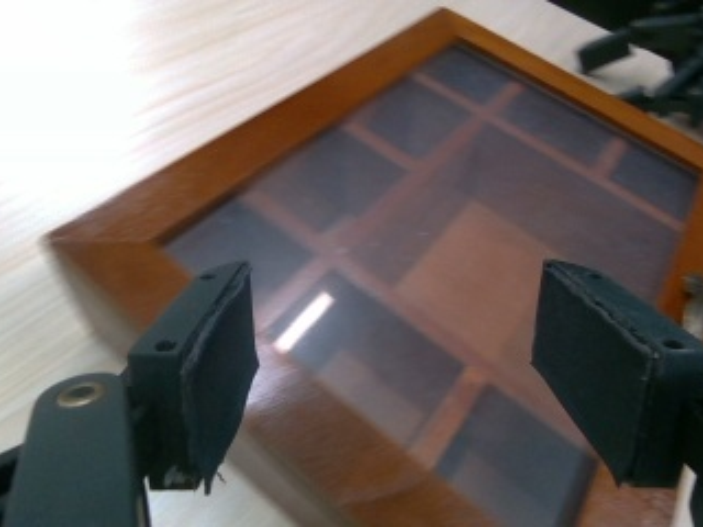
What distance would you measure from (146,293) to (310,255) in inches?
2.24

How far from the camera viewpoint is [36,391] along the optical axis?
0.588ft

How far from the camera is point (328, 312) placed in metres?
0.160

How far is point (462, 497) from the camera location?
4.91 inches

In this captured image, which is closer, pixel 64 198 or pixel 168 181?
pixel 168 181

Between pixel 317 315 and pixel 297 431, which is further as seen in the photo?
pixel 317 315

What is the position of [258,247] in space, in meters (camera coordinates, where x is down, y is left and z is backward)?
(-0.006, 0.033, -0.169)

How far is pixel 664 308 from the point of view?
18.8 centimetres

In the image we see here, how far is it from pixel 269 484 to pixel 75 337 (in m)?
0.104

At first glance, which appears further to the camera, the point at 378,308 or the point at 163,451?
the point at 378,308

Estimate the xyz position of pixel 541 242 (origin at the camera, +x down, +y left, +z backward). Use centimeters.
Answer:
(-0.9, -8.1, -20.3)

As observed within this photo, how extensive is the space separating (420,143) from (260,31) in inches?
7.85

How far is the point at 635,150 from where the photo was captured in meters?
0.249

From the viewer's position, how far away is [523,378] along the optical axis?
160 mm

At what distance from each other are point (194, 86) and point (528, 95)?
0.201 meters

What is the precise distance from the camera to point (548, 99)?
264mm

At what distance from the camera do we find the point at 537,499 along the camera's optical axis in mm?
132
